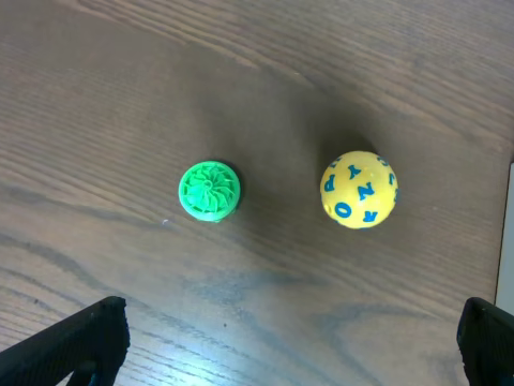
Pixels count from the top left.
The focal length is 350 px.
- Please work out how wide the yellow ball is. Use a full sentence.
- The estimated width of the yellow ball is 6.3 centimeters.
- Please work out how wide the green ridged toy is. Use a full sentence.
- The estimated width of the green ridged toy is 5.1 centimeters.
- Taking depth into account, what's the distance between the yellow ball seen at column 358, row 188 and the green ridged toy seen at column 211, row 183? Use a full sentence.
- Going straight from the yellow ball seen at column 358, row 188 to the green ridged toy seen at column 211, row 183 covers 12.1 centimeters.
